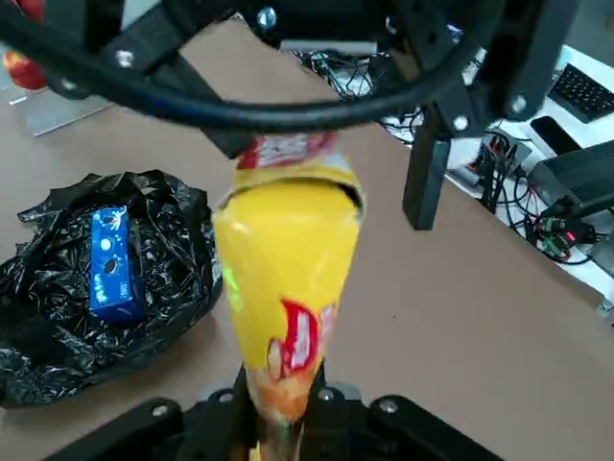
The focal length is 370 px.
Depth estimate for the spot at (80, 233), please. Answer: 25.0 in
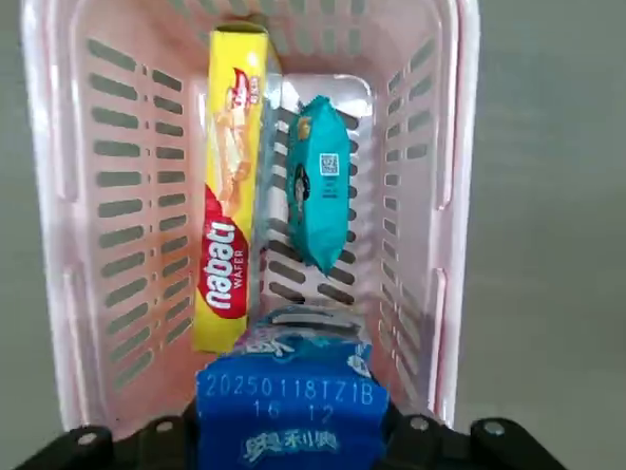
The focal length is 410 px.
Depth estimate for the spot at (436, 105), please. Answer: 7.5 in
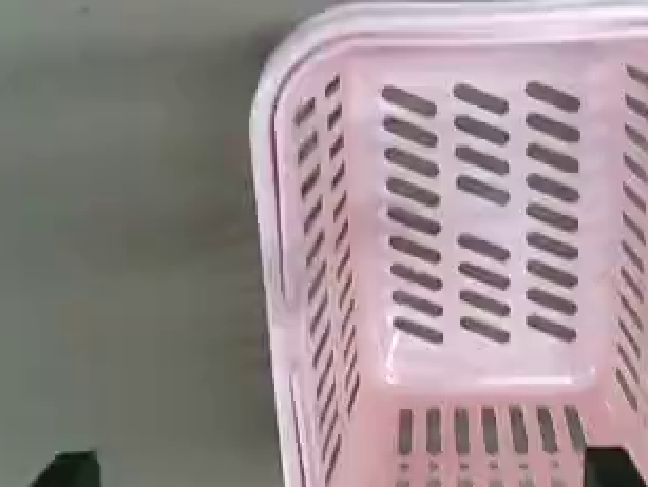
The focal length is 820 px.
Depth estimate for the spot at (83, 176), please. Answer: 20.0 in
